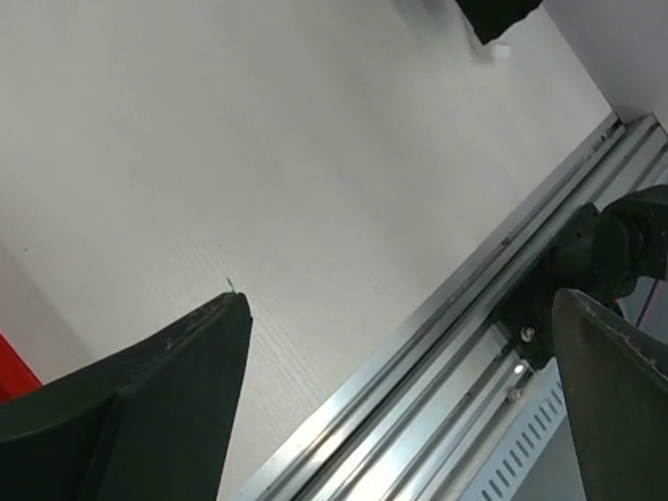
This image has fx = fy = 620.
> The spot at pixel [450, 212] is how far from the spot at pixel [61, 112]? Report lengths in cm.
32.0
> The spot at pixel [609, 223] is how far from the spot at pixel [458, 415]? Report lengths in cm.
19.9
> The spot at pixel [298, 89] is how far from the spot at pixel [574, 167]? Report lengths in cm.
33.1
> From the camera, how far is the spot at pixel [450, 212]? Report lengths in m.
0.557
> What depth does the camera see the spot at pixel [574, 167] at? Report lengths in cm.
66.0
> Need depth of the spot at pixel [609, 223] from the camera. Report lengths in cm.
48.5
